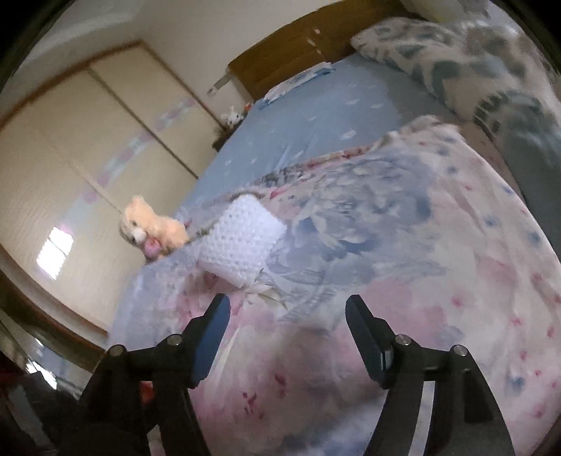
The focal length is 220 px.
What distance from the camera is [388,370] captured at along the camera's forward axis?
0.062 metres

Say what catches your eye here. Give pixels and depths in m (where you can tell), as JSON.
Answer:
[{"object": "quilt", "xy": [438, 281], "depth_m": 0.104}, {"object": "white foam net", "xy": [242, 246]}]

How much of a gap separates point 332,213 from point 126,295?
0.610 meters

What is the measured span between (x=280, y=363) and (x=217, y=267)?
0.364 feet

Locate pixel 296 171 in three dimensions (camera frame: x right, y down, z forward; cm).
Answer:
(2.2, -14.1, 42.7)

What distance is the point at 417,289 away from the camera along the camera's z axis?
4.35 inches

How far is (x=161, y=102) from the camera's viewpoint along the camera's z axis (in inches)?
59.82

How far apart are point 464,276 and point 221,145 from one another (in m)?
2.290

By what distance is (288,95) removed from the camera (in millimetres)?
1224

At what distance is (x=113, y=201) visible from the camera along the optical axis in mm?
1129

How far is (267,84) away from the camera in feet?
5.384

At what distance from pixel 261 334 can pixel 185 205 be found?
0.788 meters

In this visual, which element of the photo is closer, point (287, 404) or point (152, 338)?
point (287, 404)

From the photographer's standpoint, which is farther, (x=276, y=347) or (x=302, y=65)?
(x=302, y=65)

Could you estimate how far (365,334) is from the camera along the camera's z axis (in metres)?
0.081

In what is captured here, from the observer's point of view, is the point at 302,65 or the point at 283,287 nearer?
the point at 283,287

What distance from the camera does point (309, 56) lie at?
135.3 centimetres

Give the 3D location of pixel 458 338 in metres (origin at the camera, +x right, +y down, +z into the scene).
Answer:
(0.091, 0.052, 0.078)
